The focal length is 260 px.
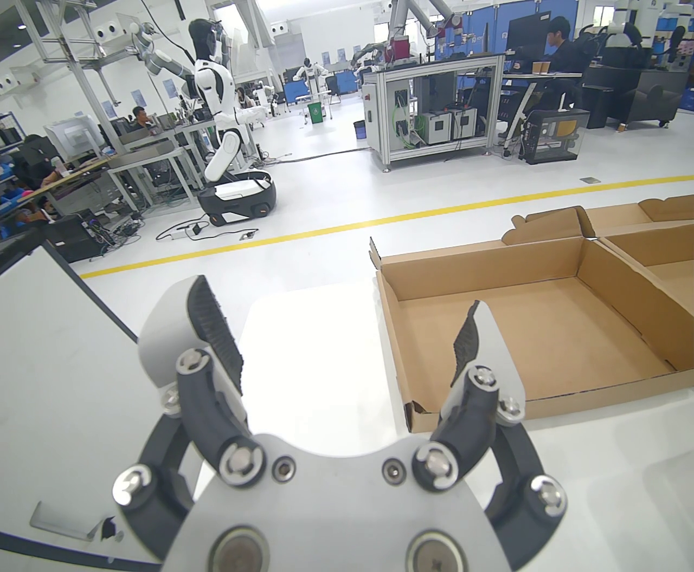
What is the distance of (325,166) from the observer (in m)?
3.36

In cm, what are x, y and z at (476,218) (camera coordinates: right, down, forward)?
(99.9, -52.1, 185.7)

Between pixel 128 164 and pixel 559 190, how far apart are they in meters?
4.41

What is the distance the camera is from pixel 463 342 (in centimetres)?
10.7

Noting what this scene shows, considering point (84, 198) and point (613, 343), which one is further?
point (84, 198)

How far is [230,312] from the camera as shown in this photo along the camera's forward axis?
1.55 m

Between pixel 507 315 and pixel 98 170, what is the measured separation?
173.34 inches

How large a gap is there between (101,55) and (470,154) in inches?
185.15

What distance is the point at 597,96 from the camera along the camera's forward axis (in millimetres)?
2599

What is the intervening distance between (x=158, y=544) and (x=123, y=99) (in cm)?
561.2

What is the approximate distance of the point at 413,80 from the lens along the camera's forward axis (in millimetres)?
2676

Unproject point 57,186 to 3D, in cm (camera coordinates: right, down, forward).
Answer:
(-304.4, -111.8, 256.3)

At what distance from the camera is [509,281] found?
405 millimetres

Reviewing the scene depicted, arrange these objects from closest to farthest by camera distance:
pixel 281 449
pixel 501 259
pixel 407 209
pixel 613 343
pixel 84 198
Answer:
1. pixel 281 449
2. pixel 613 343
3. pixel 501 259
4. pixel 407 209
5. pixel 84 198

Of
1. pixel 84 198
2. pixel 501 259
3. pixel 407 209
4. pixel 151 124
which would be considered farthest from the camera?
pixel 151 124

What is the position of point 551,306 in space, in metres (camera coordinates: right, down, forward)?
(0.305, 0.024, 0.360)

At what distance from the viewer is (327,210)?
2.36m

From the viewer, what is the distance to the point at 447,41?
8.912ft

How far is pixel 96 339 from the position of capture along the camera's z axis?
45.0cm

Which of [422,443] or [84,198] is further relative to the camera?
[84,198]

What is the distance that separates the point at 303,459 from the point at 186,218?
335.0 centimetres

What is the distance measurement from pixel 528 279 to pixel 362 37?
6.63 m

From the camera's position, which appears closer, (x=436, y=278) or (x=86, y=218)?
(x=436, y=278)
